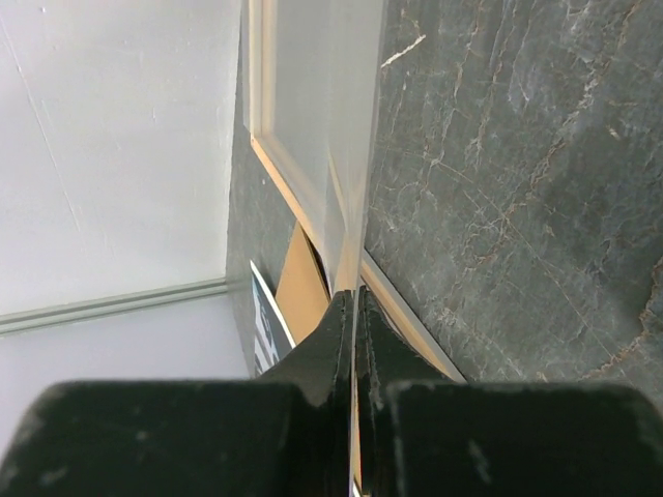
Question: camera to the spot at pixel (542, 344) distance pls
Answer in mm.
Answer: About 164 mm.

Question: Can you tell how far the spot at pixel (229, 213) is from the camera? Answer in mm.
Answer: About 772 mm.

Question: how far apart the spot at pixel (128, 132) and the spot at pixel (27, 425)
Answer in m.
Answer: About 0.670 m.

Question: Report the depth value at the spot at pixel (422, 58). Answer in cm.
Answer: About 20.8 cm.

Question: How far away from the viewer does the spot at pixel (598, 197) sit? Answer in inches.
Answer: About 5.3 in.

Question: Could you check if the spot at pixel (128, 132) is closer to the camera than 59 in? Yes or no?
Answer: Yes.

